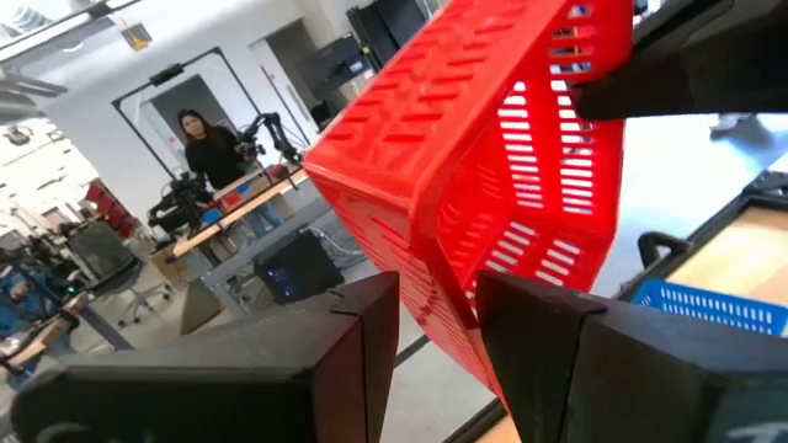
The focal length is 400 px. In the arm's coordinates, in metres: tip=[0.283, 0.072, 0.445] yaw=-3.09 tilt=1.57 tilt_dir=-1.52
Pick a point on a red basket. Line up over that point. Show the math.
Red basket: at (466, 176)
Spot straight below the gripper: (433, 294)
Offset right in the image ≈ 0.028 m
Offset up in the image ≈ 0.127 m
Image right, in the arm's axes = (cos(yaw), sin(yaw)) = (cos(-3.09), sin(-3.09)) = (-0.999, -0.052)
Image up, in the arm's axes = (-sin(yaw), cos(yaw)) = (0.052, -0.999)
Move = offset right · image right + offset up · image up = 0.028 · (-0.999, -0.052) + 0.127 · (0.052, -0.999) = (-0.021, -0.128) m
New position = tip + move = (0.283, 0.072) + (-0.021, -0.128) = (0.262, -0.056) m
Length of the move = √((-0.021)² + (-0.128)²) = 0.130 m
Lined up to begin with (within 0.02 m)? 0.130 ≥ 0.02, so no
